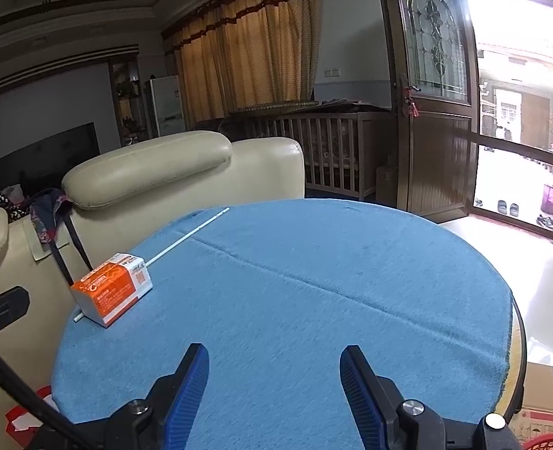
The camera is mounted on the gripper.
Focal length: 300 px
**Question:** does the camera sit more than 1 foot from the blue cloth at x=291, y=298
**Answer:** Yep.

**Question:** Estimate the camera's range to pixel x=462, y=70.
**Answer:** 5.6 feet.

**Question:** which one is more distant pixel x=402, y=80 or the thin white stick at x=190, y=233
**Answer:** Pixel x=402, y=80.

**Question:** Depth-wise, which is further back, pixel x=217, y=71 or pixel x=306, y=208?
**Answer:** Pixel x=217, y=71.

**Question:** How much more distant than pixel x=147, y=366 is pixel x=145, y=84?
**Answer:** 12.0 feet.

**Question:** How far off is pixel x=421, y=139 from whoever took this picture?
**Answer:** 5.8 feet.

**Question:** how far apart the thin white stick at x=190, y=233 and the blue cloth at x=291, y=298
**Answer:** 1.3 feet.

